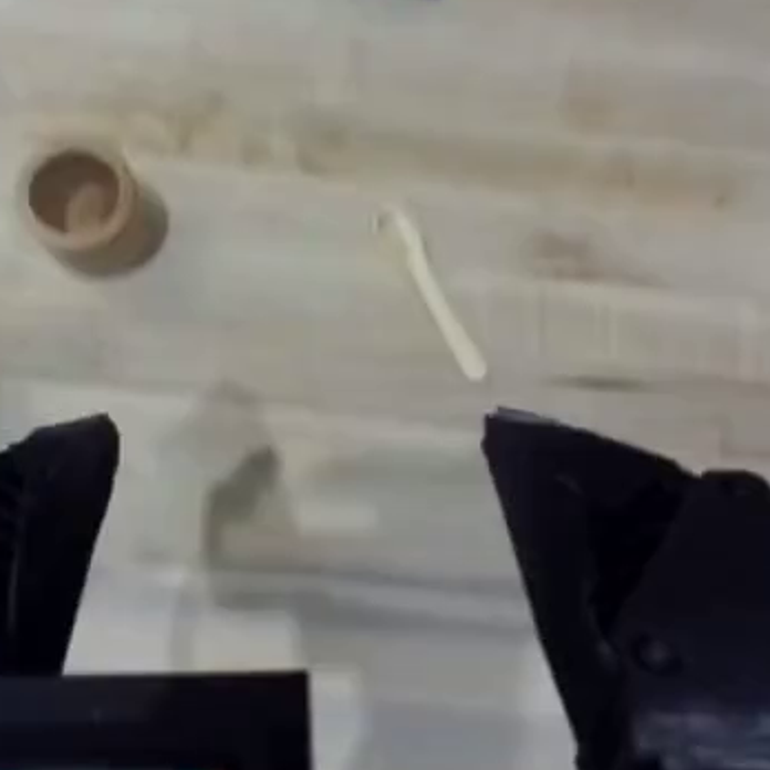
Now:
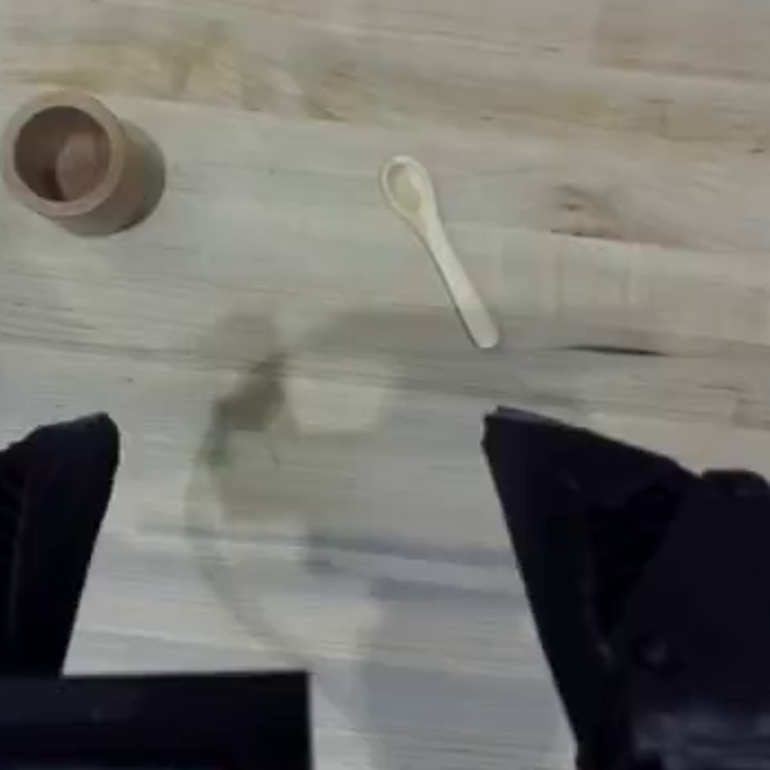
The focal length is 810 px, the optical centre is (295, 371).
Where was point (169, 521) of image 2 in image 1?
[166, 554]
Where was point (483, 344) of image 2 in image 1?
[472, 375]
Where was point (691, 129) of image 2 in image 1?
[656, 183]
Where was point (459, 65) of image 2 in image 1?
[440, 127]
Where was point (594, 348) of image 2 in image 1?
[580, 383]
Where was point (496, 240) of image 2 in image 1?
[482, 282]
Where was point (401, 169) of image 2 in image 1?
[390, 217]
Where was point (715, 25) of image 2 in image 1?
[670, 94]
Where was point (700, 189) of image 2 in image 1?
[668, 236]
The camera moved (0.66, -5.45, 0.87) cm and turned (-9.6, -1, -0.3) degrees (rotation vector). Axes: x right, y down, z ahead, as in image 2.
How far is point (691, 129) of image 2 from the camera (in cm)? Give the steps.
Same point in image 1: (656, 183)
Lens distortion: small
Corrected for the turn = (656, 183) rotated by (9.6, 1, 0.3) degrees = (695, 33)
Disparity in y = 33 - 129 = -96 px
Pixels from centre = 33 - 371 = -338 px
Depth = (focal length × move down - pixels from centre × move ahead) / disparity = (810 × (-5.45) - (-338) × 0.87) / (-96) = (-4414.5 - (-294.06)) / (-96) = -4120.44 / (-96) = 42.9 cm
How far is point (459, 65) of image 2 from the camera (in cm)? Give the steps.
Same point in image 1: (440, 127)
Lens distortion: small
Corrected for the turn = (440, 127) rotated by (9.6, 1, 0.3) degrees = (467, -31)
Disparity in y = -31 - 65 = -96 px
Pixels from centre = -31 - 371 = -402 px
Depth = (focal length × move down - pixels from centre × move ahead) / disparity = (810 × (-5.45) - (-402) × 0.87) / (-96) = (-4414.5 - (-349.74)) / (-96) = -4064.76 / (-96) = 42.3 cm
